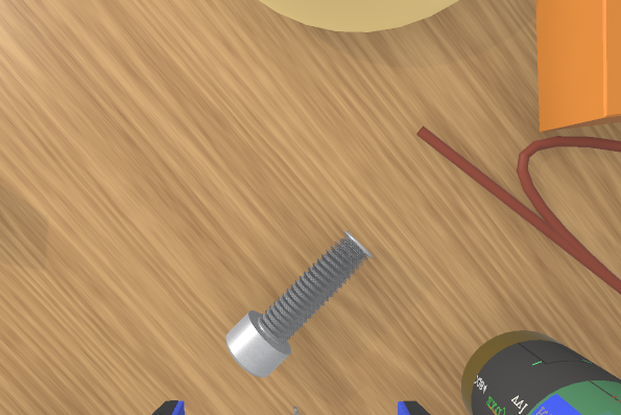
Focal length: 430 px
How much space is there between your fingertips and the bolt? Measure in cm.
8.7

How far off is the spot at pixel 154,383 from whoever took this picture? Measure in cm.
25.0

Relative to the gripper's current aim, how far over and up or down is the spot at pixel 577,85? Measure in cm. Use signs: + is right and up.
[12.4, 10.9]

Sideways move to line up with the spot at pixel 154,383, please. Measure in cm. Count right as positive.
-7.9

